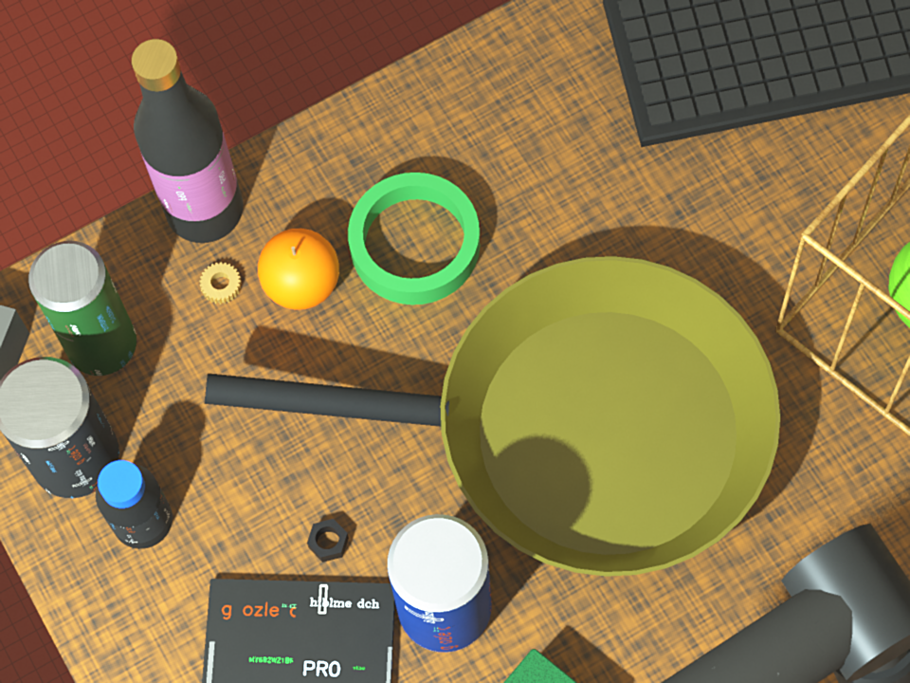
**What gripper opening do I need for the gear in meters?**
0.03 m.

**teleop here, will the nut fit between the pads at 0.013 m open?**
No.

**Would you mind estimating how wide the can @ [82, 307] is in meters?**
0.05 m.

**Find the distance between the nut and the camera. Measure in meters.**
1.53 m.

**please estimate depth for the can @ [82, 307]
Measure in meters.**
1.47 m.

